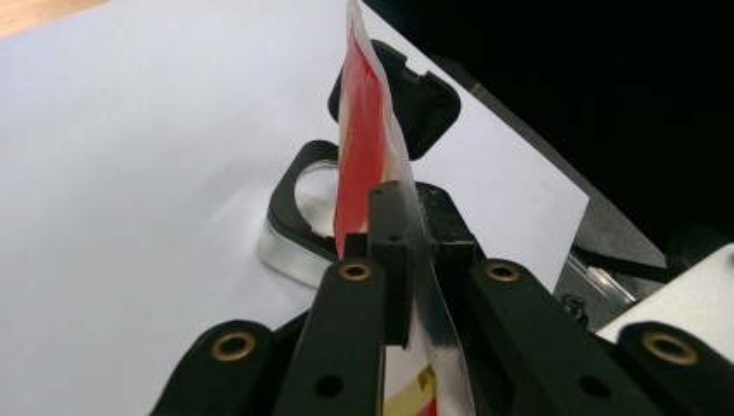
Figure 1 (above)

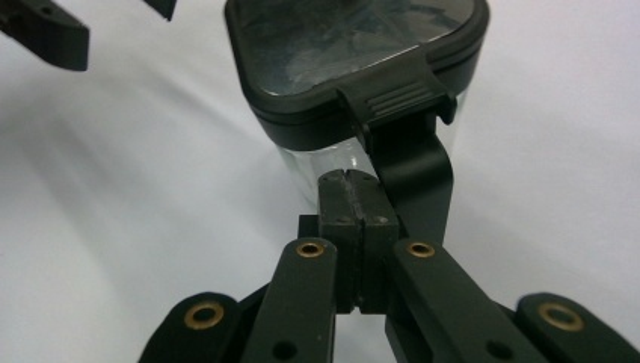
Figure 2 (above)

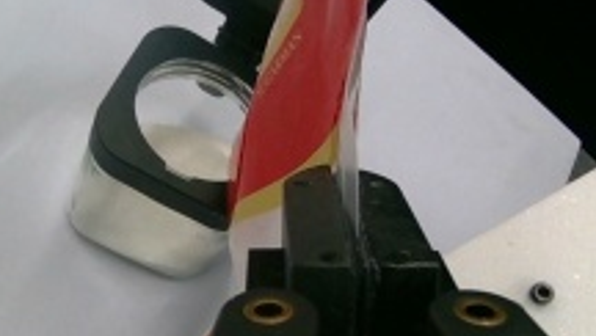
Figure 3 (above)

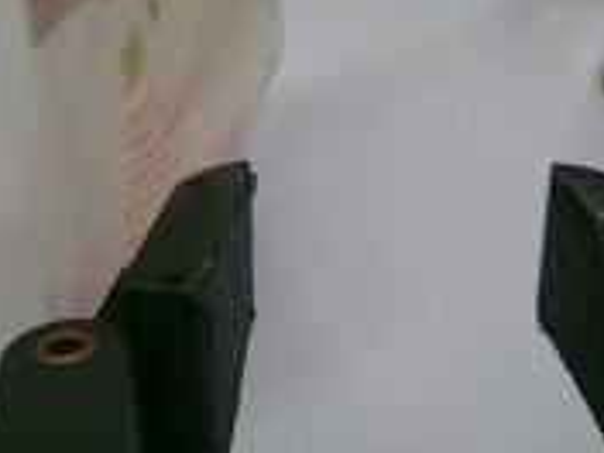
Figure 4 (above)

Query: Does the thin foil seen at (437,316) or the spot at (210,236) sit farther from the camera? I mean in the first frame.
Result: spot at (210,236)
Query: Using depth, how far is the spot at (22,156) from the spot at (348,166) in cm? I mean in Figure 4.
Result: 11.4
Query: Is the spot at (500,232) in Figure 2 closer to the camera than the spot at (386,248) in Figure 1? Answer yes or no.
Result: No.
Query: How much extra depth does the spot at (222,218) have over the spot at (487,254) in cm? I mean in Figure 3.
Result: 9.9
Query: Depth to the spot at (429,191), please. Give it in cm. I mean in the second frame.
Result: 8.3
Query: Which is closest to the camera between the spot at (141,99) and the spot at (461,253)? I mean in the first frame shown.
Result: spot at (461,253)
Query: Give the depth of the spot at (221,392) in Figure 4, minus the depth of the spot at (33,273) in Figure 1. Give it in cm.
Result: -15.1
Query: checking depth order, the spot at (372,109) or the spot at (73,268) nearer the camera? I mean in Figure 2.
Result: spot at (372,109)
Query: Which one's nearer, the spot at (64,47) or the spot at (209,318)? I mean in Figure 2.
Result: spot at (209,318)
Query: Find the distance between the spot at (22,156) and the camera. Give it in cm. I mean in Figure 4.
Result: 24.9
